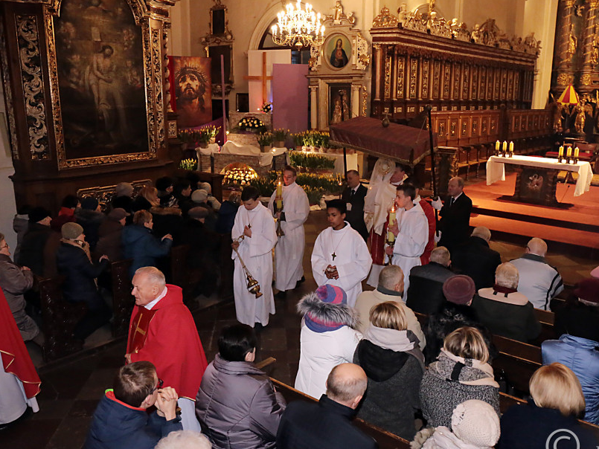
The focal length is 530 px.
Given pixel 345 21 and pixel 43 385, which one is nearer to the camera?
pixel 43 385

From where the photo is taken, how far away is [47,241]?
20.4 feet

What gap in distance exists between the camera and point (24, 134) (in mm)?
9140

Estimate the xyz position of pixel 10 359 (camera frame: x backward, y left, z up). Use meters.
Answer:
(-4.66, 2.48, -1.16)

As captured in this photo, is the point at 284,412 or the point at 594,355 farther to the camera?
the point at 594,355

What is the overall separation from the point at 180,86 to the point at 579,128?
16906mm

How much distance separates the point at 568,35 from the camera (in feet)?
74.9

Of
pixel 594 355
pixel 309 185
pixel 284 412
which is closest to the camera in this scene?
pixel 284 412

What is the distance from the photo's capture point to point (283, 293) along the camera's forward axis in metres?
8.04

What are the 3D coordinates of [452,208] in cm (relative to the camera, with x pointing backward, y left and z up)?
(-762, -223, 23)

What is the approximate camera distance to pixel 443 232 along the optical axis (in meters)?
7.79

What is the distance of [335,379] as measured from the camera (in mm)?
2581

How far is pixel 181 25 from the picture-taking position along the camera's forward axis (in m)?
21.1

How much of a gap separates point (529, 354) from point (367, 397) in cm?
165

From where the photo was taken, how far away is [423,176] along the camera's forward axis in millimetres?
13615

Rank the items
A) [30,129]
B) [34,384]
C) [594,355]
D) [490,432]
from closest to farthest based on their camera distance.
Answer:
1. [490,432]
2. [594,355]
3. [34,384]
4. [30,129]

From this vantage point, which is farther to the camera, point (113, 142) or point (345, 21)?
point (345, 21)

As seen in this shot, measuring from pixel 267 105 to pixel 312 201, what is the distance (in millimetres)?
5741

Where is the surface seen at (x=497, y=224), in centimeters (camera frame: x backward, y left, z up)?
(-1132, -429, -1)

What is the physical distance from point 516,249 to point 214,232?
6.10m

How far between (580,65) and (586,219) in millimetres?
14877

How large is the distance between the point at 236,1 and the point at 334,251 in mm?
16022

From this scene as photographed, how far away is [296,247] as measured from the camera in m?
7.95
